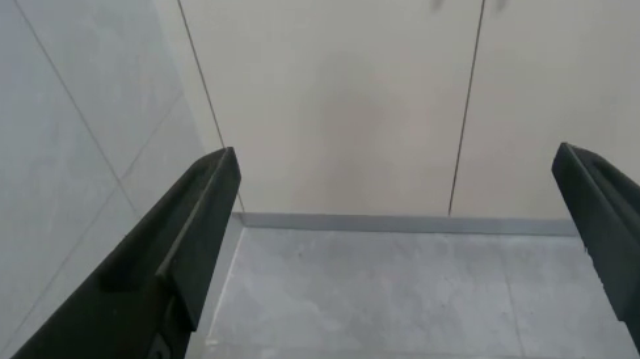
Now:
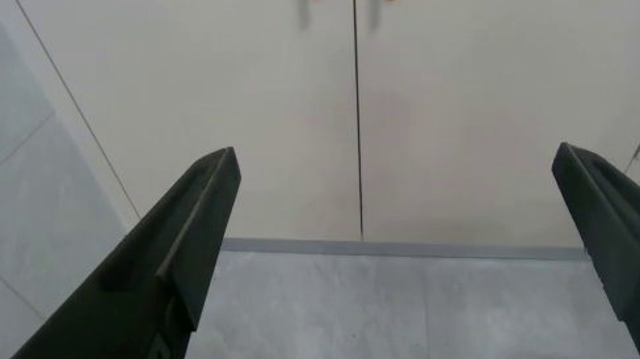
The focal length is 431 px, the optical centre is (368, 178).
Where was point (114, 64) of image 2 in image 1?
[257, 43]
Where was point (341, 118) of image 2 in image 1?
[460, 93]
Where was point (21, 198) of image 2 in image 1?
[165, 169]
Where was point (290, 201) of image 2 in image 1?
[396, 174]
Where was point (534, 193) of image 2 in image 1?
[625, 163]
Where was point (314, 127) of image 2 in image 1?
[433, 102]
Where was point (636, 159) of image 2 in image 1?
out of view
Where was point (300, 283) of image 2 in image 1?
[384, 259]
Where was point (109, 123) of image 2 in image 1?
[239, 100]
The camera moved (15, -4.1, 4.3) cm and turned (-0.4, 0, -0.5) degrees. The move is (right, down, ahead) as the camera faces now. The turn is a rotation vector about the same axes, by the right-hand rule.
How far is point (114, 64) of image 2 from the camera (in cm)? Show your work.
Same point in image 1: (257, 43)
Lens distortion: small
Corrected for the turn = (257, 43) rotated by (0.4, 0, 0.5) degrees = (258, 39)
Disparity in x = 258 − 114 = 144 px
Pixels from centre = 258 − 368 = -110 px
Depth = (focal length × move right − pixels from centre × move ahead) ÷ disparity = (431 × 15 − (-110) × 4.3) ÷ 144 = (6465 − (-473)) ÷ 144 = 6938 ÷ 144 = 48.2 cm
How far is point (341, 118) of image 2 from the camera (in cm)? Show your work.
Same point in image 1: (460, 93)
Lens distortion: small
Corrected for the turn = (460, 93) rotated by (0.4, 0, 0.5) degrees = (461, 91)
Disparity in x = 461 − 341 = 120 px
Pixels from centre = 461 − 368 = 93 px
Depth = (focal length × move right − pixels from centre × move ahead) ÷ disparity = (431 × 15 − 93 × 4.3) ÷ 120 = (6465 − 399.9) ÷ 120 = 6065.1 ÷ 120 = 50.5 cm
